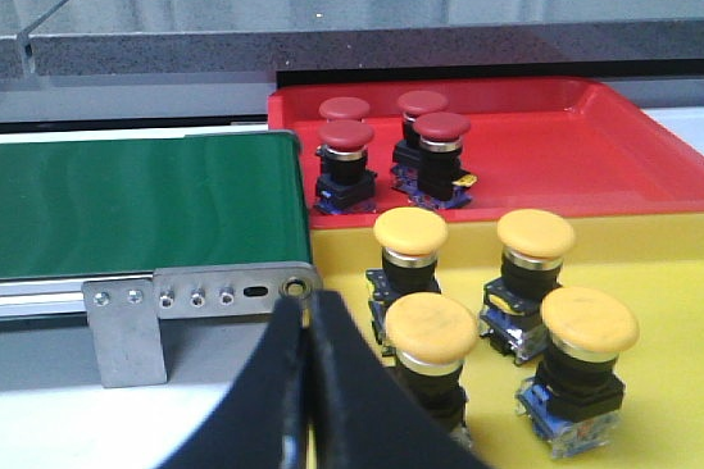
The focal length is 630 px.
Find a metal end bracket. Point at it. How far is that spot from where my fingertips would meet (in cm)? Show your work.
Where the fingertips would meet: pixel (318, 344), depth ~ 11.7 cm
Metal end bracket: pixel (127, 326), depth ~ 31.2 cm
Ahead = object depth - fingertip depth = 31.2 - 11.7 = 19.5 cm
Right of the fingertips ~ -8.9 cm
Down from the fingertips ~ 4.4 cm
Straight-line distance = sqrt(ahead**2 + right**2 + down**2) = sqrt(19.5**2 + (-8.9)**2 + 4.4**2) = 21.9 cm
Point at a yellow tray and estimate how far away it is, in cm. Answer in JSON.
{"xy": [666, 301], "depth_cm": 38.1}
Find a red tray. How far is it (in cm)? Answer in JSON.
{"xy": [563, 153], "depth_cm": 55.3}
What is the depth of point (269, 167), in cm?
39.4
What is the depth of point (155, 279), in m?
0.30
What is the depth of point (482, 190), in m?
0.50
